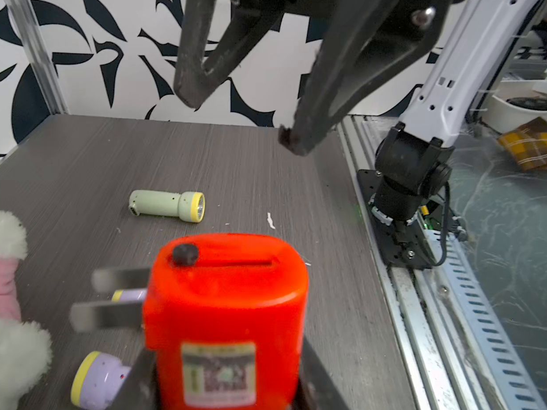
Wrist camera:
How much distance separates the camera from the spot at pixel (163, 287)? Close to 0.062 metres.
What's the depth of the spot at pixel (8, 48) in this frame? That's 0.544 metres.
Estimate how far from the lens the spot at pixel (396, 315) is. I'd estimate 0.422 metres.
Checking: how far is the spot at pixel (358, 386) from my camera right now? That's 0.357 metres.
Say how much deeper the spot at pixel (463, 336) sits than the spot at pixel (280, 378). Looks like 0.348 metres.
